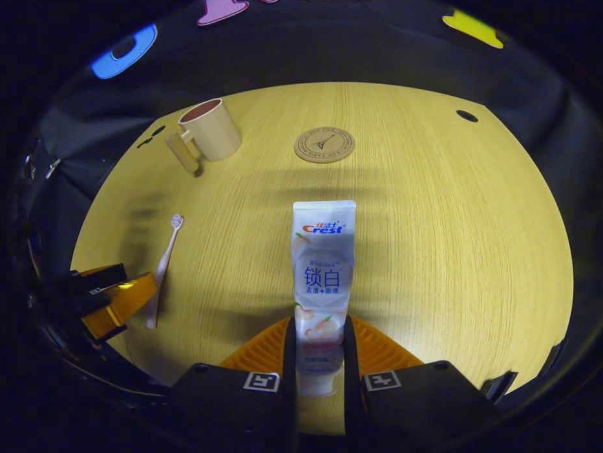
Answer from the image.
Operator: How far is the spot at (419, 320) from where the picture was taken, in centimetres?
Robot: 15.7
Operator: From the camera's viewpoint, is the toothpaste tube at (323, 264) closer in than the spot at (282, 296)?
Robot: yes
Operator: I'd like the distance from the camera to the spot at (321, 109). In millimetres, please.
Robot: 347
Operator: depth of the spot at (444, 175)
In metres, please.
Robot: 0.228
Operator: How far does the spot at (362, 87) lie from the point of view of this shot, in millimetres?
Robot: 384
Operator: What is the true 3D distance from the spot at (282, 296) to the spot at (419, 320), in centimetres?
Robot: 13.8
